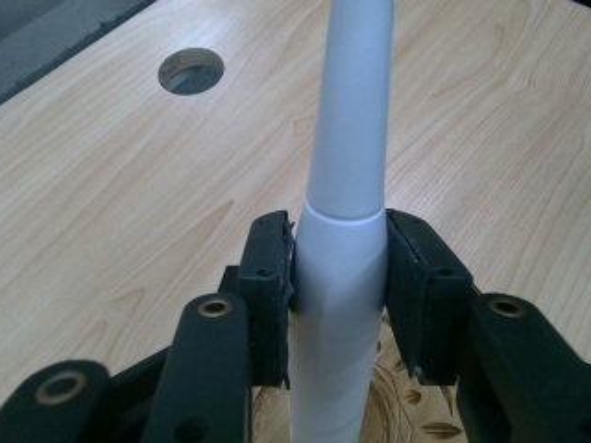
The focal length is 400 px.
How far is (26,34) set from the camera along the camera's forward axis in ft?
3.852

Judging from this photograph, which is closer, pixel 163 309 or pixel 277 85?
pixel 163 309

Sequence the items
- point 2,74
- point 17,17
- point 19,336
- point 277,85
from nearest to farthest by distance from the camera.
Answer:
point 19,336 < point 277,85 < point 2,74 < point 17,17

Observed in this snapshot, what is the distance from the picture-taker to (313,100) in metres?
0.282

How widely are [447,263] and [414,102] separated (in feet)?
0.747

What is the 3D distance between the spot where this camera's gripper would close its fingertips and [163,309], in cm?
13.7

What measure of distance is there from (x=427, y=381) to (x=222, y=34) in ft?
1.017

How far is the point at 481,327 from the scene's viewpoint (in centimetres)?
6.6

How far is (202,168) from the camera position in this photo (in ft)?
0.847

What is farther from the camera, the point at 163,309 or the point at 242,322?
the point at 163,309

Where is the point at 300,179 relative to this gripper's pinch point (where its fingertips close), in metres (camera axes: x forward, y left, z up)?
(0.139, 0.006, 0.034)

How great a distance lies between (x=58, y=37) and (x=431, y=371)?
1.427 metres

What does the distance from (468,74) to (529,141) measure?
0.220 ft

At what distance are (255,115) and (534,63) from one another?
209mm

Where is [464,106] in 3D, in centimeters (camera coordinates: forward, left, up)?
(27.7, -11.7, 8.0)

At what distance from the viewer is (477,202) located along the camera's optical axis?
242mm

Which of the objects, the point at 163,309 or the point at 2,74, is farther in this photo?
the point at 2,74

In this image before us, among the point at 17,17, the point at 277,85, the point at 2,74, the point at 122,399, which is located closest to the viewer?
the point at 122,399

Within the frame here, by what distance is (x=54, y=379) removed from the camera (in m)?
0.058

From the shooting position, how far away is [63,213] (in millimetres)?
246

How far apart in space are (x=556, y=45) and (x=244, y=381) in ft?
1.169

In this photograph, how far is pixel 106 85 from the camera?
11.57 inches

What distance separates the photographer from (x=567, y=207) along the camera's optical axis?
9.41 inches

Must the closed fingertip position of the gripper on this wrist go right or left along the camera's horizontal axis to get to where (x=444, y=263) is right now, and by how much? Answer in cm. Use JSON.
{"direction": "right", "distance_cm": 2.0}

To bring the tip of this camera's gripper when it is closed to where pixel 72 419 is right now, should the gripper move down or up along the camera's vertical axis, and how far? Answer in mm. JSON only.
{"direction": "down", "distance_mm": 18}

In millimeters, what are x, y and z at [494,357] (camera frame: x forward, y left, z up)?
(61, -30, -21)

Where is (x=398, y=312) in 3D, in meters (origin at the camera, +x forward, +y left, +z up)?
(0.087, -0.022, -0.020)
